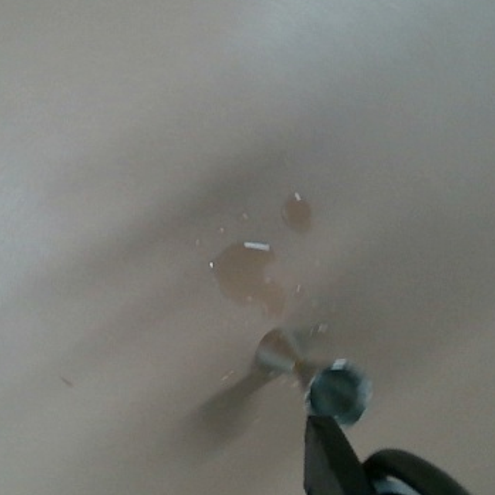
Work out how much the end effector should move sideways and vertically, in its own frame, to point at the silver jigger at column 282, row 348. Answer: It's 10 centimetres to the right and 7 centimetres down in the gripper's frame.
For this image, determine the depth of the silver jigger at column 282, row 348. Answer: I'd say 50 centimetres.
